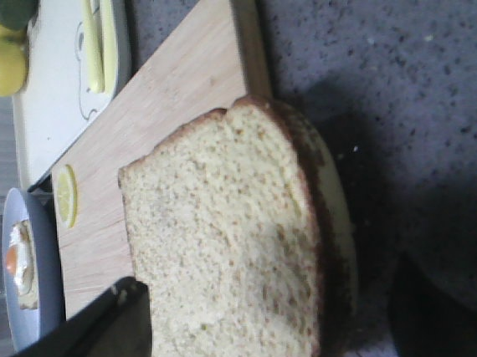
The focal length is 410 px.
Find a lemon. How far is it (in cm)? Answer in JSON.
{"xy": [66, 186], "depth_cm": 37.5}
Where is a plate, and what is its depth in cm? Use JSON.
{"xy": [31, 325], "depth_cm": 55.7}
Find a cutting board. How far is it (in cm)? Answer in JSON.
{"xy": [209, 63], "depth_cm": 19.8}
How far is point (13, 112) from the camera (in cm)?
59.2
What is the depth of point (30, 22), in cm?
54.4
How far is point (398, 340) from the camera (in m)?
0.109
